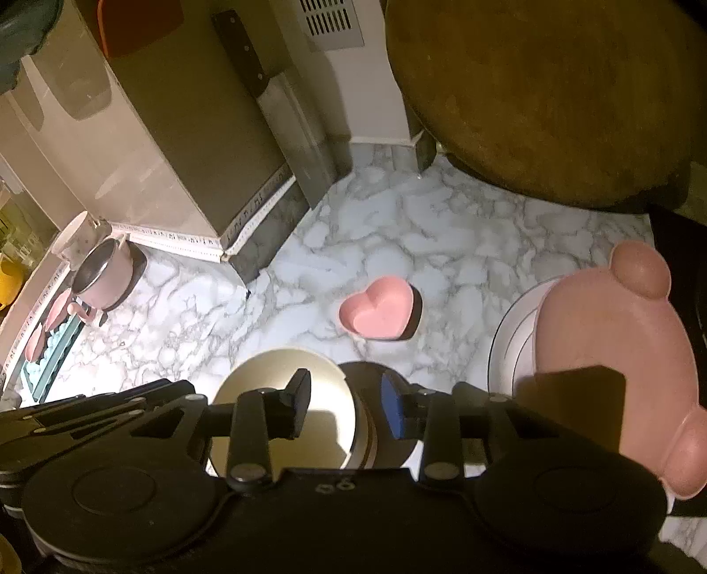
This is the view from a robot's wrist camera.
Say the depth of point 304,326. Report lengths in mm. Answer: 349
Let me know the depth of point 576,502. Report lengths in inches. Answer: 1.6
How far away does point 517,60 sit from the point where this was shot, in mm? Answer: 230
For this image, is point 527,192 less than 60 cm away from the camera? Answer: Yes.
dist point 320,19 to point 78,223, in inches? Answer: 22.2
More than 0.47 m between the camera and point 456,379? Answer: No.
